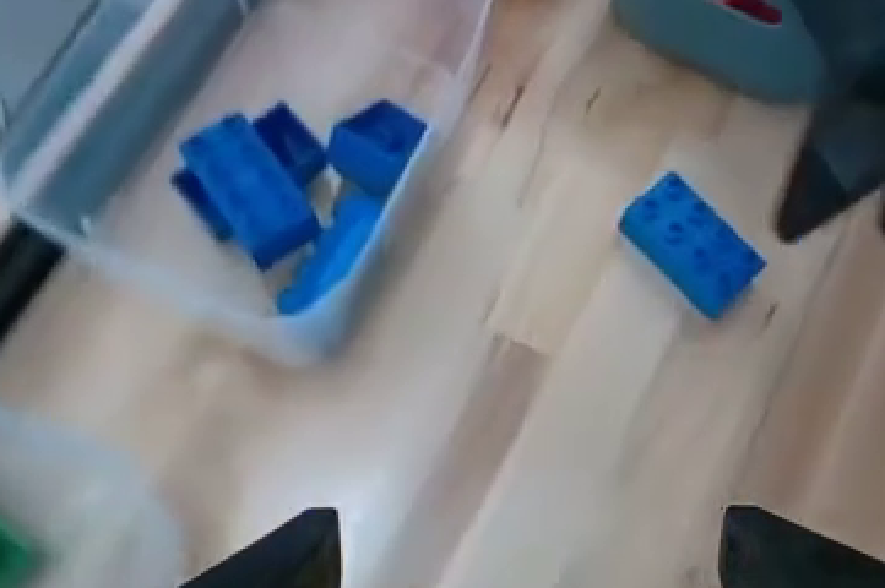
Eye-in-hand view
Given the gripper's current pointing direction, how far ahead of the fingertips is the loose blue block at (692, 243)? Use a full sentence.
=> The forward offset of the loose blue block at (692, 243) from the gripper's fingertips along the gripper's pointing direction is 278 millimetres.
If the jaws kept going straight ahead, would they pass within 40 millimetres of the loose blue block at (692, 243)?
=> No.
